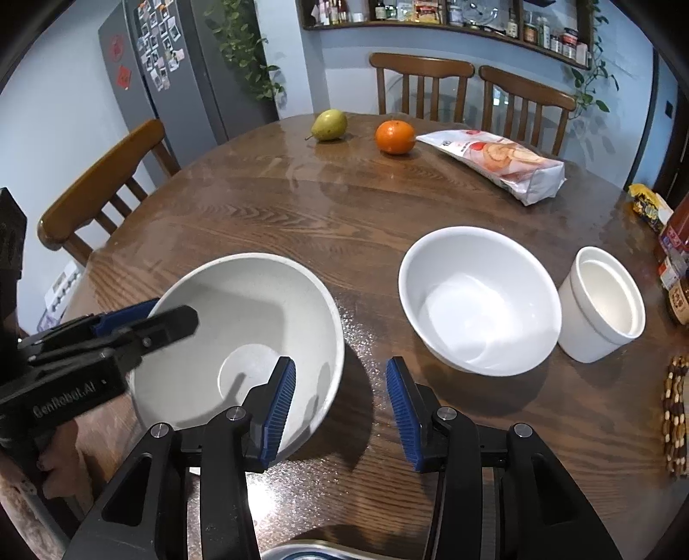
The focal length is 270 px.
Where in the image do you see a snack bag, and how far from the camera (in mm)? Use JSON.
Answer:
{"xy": [500, 164], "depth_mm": 254}

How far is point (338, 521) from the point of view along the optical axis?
0.116 metres

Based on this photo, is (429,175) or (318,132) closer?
(429,175)

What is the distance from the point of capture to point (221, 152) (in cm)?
46.0

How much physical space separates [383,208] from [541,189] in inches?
8.04

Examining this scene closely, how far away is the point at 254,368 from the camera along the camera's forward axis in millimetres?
180

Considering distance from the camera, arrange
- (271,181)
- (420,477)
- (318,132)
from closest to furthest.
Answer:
(420,477) → (271,181) → (318,132)

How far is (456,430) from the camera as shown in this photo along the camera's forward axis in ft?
0.224

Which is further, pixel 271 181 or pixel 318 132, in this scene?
pixel 318 132

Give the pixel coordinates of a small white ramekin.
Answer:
[603,304]

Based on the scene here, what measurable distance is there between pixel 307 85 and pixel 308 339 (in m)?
1.350

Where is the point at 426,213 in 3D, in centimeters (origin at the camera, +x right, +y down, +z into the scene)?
(9.0, -8.6, 26.4)

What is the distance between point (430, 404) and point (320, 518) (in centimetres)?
11.0

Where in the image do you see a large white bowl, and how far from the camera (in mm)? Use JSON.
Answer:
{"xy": [246, 340], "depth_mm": 190}

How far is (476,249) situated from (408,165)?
0.209 meters

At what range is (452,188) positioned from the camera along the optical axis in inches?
11.46

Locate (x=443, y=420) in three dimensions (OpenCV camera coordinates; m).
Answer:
(0.033, 0.040, 0.074)

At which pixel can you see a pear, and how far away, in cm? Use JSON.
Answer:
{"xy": [330, 125], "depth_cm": 37.2}

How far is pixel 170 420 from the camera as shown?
13.0cm

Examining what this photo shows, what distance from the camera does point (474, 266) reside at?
0.189 m

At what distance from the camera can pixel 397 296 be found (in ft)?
0.678

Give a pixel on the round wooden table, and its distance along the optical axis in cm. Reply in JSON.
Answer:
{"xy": [302, 207], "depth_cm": 29.0}
